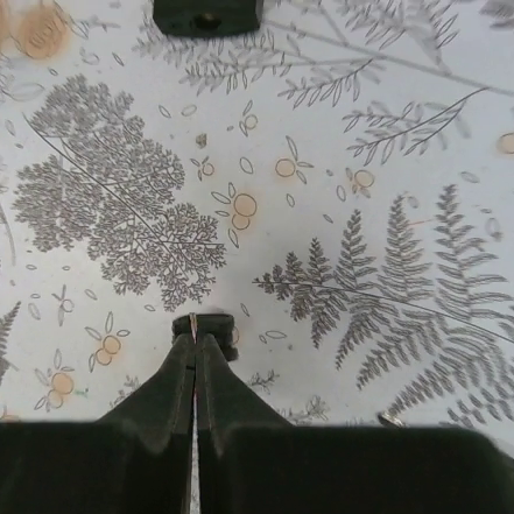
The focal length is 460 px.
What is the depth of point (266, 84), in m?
0.204
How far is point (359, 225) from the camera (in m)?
0.196
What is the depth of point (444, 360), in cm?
18.9
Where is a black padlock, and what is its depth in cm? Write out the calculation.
Location: (183, 18)
Endpoints: (154, 19), (260, 19)
Size in the image = 260 - 154 = 106 px
Real size ~ 4.6 cm
Distance from the camera = focal length * real size / size in the image = 460 * 4.6 / 106 = 20.0 cm
